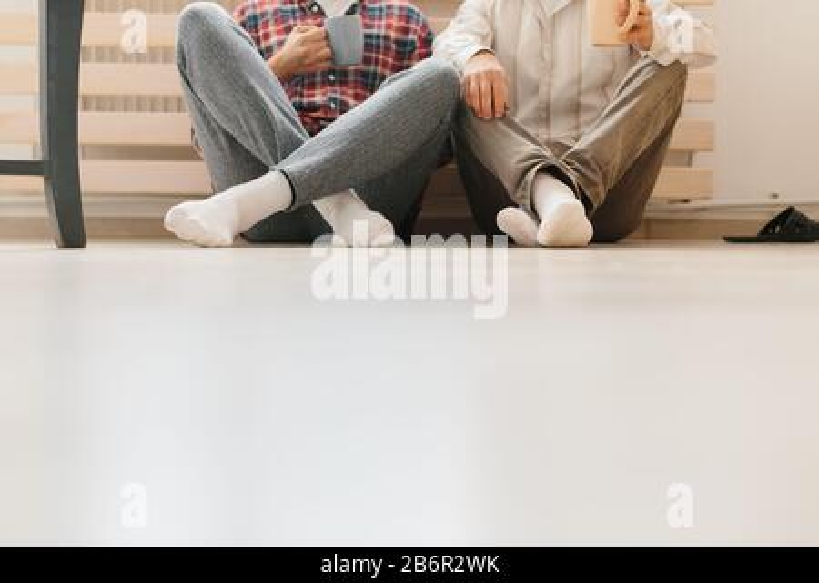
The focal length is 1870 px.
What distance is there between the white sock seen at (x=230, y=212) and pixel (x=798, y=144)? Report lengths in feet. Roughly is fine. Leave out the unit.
6
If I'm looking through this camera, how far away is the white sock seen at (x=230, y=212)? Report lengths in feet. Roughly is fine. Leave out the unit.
13
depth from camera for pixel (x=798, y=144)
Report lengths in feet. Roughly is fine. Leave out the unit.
16
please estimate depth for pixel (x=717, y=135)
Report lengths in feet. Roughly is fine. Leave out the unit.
16
